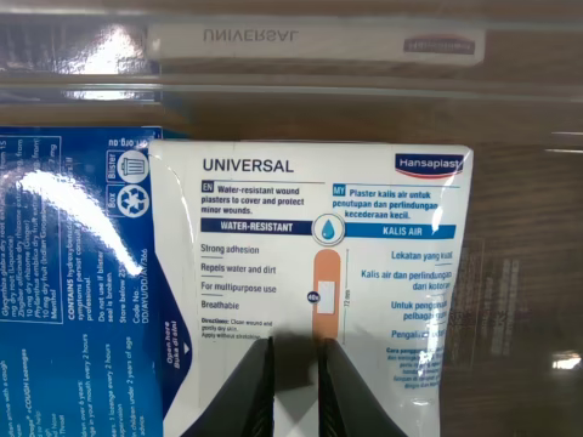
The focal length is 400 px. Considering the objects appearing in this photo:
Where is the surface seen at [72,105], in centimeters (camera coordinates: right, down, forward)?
(-8.0, -4.2, 14.6)

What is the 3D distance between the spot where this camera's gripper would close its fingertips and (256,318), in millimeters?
14

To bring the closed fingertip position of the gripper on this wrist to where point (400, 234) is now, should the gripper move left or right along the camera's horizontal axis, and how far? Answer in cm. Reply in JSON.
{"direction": "right", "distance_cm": 2.4}

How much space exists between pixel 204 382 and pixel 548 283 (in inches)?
4.74

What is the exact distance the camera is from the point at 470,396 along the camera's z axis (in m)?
0.14

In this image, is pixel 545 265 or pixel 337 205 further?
pixel 545 265

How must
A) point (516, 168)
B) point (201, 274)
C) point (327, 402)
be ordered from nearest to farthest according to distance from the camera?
point (327, 402) < point (201, 274) < point (516, 168)

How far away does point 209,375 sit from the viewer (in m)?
0.10

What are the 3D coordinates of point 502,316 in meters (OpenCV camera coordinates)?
(0.076, 0.035, 0.140)

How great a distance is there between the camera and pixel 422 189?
90 mm

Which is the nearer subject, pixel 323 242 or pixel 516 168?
pixel 323 242

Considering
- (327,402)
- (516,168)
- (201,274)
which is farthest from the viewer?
(516,168)

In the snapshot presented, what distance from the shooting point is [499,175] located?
0.438 ft

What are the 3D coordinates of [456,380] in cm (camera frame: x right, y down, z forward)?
(6.1, 6.0, 14.4)

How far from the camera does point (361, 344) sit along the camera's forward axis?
0.309ft

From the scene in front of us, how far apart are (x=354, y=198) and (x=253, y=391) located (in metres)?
0.05

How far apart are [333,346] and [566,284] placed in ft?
0.33

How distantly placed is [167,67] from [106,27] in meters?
0.03

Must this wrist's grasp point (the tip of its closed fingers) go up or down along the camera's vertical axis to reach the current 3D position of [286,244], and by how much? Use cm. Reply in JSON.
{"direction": "up", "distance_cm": 2.8}

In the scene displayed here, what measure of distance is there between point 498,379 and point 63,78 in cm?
19.3

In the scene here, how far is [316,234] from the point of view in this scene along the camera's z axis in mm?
93

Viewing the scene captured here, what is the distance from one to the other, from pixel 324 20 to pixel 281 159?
2.68 inches

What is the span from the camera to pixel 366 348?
3.72 inches

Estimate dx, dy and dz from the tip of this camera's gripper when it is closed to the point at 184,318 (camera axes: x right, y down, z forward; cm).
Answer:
(-2.8, -0.8, 0.6)

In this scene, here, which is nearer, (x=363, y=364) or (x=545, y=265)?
(x=363, y=364)

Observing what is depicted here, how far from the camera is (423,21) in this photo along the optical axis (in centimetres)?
13.0

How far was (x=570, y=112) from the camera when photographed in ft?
0.42
